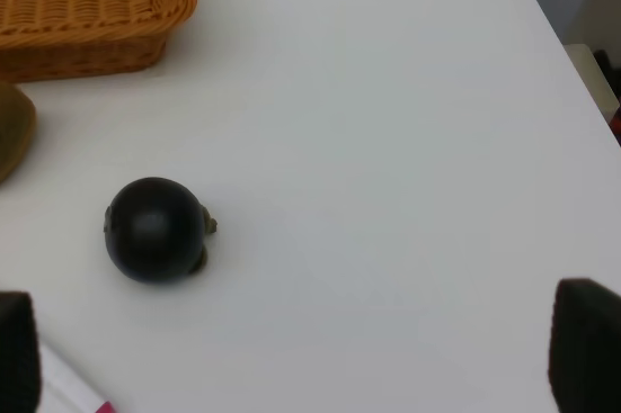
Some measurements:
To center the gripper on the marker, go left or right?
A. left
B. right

A

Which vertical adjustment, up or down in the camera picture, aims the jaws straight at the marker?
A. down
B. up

A

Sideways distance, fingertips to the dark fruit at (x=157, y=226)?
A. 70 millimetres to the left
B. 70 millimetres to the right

A

